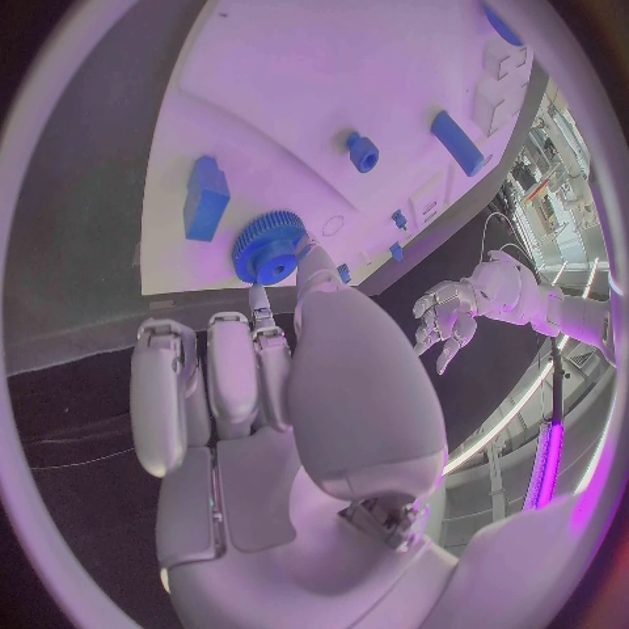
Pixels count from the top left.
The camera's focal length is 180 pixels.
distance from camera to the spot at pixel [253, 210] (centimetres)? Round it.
10 centimetres
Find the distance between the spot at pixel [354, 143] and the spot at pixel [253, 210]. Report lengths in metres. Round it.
0.07 metres
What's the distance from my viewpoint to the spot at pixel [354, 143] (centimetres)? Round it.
7 centimetres
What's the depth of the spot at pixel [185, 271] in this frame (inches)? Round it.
4 inches
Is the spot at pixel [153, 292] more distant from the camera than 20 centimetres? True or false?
False
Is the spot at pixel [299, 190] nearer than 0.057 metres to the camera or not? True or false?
False
